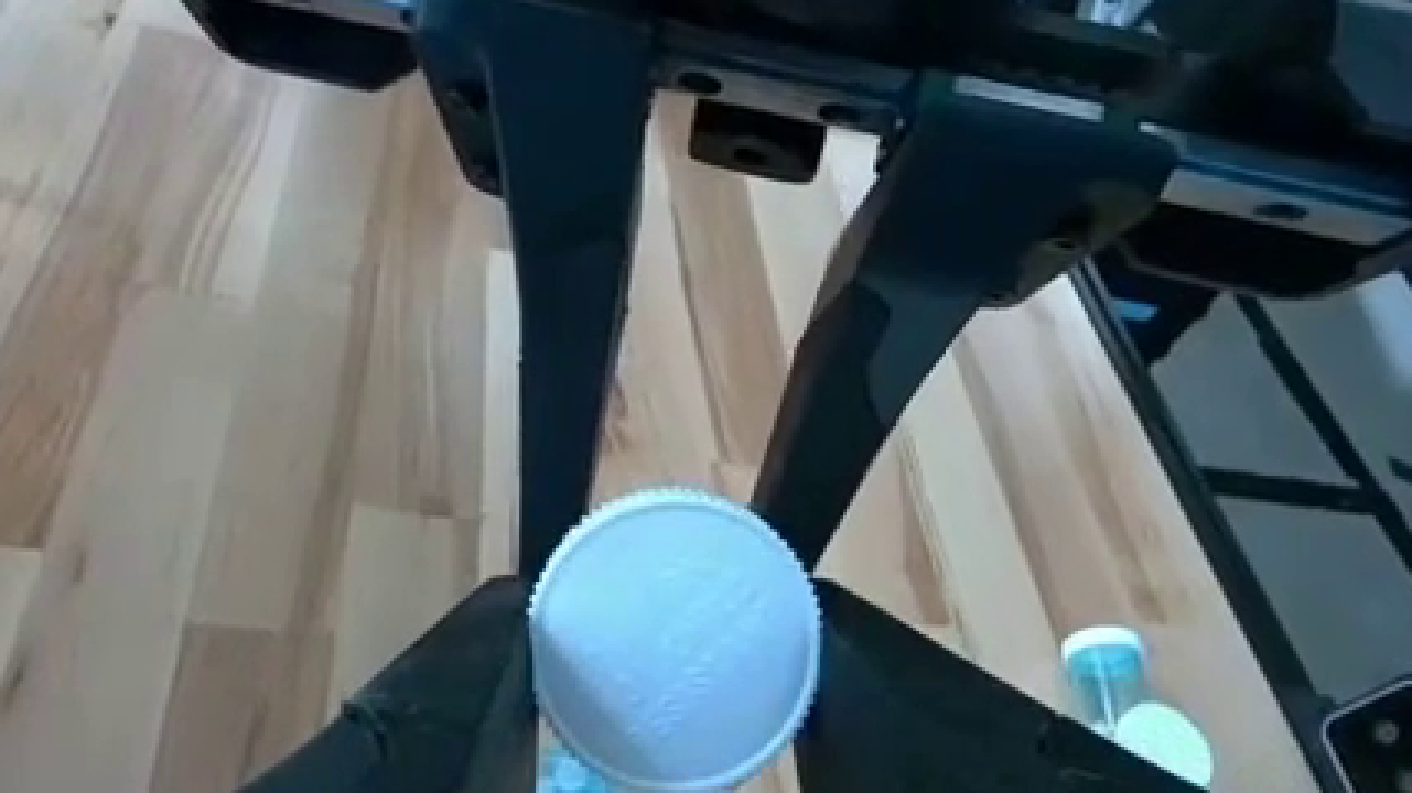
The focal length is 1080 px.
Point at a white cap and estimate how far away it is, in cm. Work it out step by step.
Position in the image: (676, 599)
Edge pixels: (674, 490), (674, 791)
Size in pixels = 791 - 490 = 301 px
True size ≈ 2.7 cm
Depth = focal length × true size / size in pixels = 1080 × 2.7 / 301 = 9.7 cm
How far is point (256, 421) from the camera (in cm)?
36.6
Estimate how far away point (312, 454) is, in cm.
36.3
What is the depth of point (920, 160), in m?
0.14
